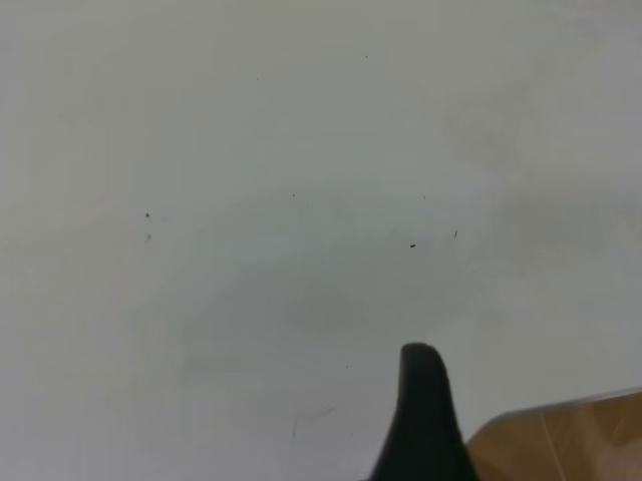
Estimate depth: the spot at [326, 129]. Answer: Roughly 52.1cm.
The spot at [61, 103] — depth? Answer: Roughly 54.5cm.
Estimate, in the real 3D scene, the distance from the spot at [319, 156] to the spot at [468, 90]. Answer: Roughly 14.4cm.
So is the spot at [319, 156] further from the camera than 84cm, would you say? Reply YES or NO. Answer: NO.
